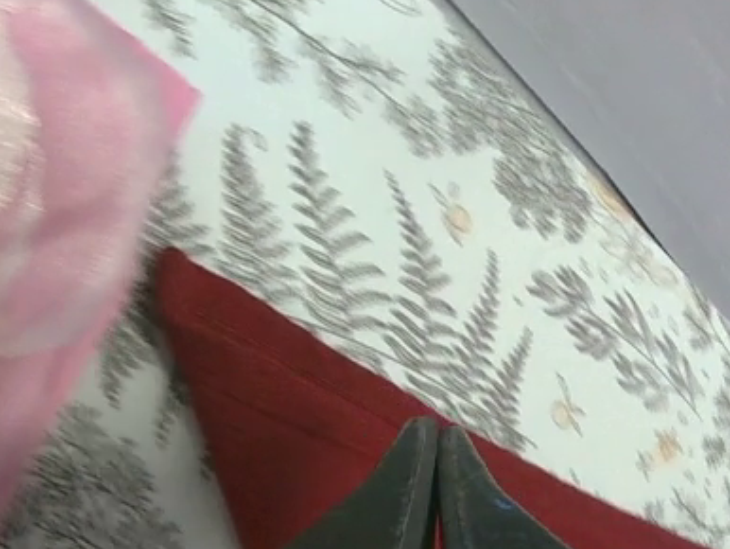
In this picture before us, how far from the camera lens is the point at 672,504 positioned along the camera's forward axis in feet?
0.87

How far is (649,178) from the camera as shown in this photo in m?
0.29

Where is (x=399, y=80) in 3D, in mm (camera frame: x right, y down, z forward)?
(11, -56, 223)

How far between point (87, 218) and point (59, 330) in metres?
0.02

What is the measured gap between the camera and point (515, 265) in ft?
0.78

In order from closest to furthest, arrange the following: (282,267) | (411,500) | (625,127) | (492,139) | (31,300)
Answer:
(411,500) → (31,300) → (282,267) → (492,139) → (625,127)

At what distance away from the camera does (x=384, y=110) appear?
21.8 cm

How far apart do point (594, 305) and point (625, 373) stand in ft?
0.10

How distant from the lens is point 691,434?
11.12 inches

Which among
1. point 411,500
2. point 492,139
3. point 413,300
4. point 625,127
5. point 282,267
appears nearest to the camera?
point 411,500

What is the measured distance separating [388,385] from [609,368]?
0.339 feet

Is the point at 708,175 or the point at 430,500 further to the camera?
the point at 708,175

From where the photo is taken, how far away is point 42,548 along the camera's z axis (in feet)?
0.47

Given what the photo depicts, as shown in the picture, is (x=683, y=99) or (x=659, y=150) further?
(x=659, y=150)

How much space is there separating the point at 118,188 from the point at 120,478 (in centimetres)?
5.9

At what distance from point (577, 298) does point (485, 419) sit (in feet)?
0.21

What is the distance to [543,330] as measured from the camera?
240 millimetres

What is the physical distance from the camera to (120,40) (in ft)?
0.51

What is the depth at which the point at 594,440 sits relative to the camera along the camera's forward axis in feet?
0.81

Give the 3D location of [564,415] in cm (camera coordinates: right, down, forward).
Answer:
(6.7, 4.7, 23.9)

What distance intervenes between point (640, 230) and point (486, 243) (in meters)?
0.09

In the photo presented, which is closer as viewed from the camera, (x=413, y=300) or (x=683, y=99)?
(x=413, y=300)

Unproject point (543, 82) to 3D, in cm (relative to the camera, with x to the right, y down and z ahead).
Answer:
(6.4, -6.8, 26.6)
